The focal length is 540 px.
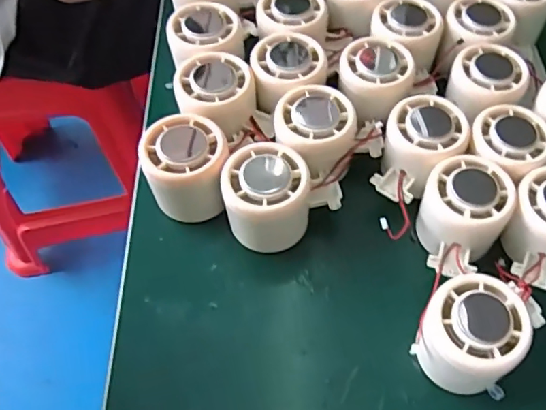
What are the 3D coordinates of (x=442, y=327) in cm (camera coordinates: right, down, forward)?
(9.2, 6.7, 28.5)

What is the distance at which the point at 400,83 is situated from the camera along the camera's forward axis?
37.9 cm

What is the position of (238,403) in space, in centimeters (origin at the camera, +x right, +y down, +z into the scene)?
(-1.9, 11.6, 31.9)

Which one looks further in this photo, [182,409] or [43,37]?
[43,37]

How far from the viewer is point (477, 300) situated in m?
0.318

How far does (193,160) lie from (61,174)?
3.616 ft

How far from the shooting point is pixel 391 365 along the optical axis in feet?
1.065

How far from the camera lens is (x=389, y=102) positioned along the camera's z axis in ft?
1.263

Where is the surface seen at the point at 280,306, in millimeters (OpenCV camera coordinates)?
(5, 66, 348)

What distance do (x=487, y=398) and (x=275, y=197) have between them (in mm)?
175

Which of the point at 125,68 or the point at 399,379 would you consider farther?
the point at 125,68

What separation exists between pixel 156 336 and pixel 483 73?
287 millimetres

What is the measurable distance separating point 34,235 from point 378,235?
0.867 metres

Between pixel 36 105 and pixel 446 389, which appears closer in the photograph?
pixel 446 389

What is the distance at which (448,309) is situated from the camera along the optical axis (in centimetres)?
29.0

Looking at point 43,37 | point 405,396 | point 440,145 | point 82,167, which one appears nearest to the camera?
point 405,396

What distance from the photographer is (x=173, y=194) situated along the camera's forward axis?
36.5 cm

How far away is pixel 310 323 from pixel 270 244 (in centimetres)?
5.9

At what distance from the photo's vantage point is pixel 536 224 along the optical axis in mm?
319

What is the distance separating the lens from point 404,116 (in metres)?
0.360

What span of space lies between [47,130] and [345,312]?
4.042 ft

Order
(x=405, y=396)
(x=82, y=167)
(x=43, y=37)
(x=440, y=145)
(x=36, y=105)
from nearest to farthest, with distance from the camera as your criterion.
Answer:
(x=405, y=396) → (x=440, y=145) → (x=43, y=37) → (x=36, y=105) → (x=82, y=167)

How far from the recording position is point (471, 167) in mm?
336
